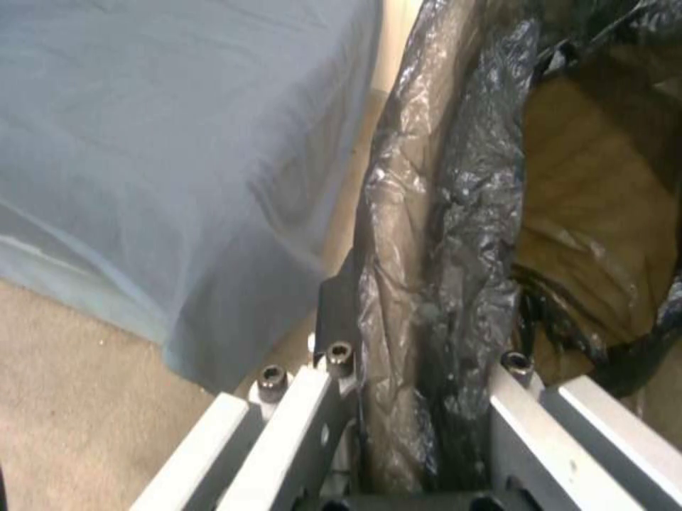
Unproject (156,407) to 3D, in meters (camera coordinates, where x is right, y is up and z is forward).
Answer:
(-0.283, -0.171, 0.536)

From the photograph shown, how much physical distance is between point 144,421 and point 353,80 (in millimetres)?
538

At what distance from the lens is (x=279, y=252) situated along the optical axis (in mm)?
382

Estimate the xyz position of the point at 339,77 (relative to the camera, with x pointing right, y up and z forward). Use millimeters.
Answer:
(-1, 214, 540)

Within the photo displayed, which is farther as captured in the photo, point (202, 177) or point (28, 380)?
point (28, 380)

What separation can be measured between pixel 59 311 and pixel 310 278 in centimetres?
49.7

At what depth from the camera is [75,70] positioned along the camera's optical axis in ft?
1.389

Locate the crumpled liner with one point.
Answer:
(441, 233)

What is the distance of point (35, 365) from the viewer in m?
0.563

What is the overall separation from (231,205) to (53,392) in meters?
0.448

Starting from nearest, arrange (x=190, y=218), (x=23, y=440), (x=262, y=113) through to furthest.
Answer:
(x=190, y=218) < (x=262, y=113) < (x=23, y=440)

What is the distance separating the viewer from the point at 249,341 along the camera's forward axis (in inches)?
15.57

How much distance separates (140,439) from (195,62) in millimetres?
410

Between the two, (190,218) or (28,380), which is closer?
(190,218)

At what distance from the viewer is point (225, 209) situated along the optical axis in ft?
1.057

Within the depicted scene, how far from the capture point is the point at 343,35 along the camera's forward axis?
0.566 m

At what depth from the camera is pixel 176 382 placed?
0.562 metres

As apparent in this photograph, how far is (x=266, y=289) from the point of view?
0.382m
